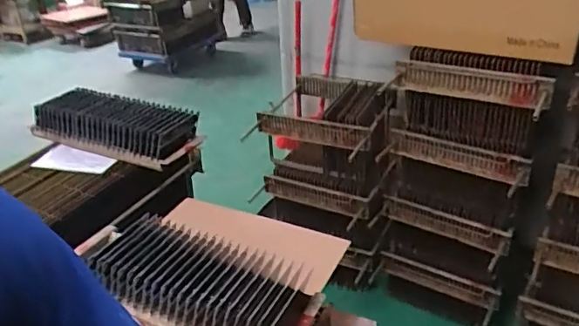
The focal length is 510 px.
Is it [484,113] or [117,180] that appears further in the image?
[484,113]

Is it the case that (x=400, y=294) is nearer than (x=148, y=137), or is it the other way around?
(x=148, y=137)

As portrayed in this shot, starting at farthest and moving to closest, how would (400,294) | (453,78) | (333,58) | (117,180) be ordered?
1. (333,58)
2. (400,294)
3. (453,78)
4. (117,180)

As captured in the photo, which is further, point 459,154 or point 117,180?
point 459,154

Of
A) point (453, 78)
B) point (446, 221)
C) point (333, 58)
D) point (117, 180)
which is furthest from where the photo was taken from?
point (333, 58)

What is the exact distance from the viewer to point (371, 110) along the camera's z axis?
2.010m

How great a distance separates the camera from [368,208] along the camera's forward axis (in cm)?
178.1

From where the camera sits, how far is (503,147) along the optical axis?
1.483m

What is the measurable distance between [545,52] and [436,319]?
3.397 feet

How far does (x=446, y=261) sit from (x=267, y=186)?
692 mm

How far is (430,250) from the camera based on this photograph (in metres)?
1.768

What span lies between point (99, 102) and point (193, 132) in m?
0.274

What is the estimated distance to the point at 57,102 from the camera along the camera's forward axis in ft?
4.603

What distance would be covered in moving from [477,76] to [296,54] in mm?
898

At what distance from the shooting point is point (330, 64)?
2.227m

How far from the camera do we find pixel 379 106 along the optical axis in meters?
1.995

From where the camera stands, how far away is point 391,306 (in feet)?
6.200

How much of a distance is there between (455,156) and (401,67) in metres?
0.318

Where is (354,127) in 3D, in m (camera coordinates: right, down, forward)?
(0.211, -0.115, 1.656)

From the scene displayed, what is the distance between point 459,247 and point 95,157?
1169 mm

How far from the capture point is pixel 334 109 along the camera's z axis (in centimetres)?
197.1

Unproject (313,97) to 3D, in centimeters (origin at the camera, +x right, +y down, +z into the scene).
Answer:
(9.8, -26.9, 208.3)

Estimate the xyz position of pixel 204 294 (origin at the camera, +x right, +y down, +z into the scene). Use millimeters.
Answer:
(-146, 225, 873)
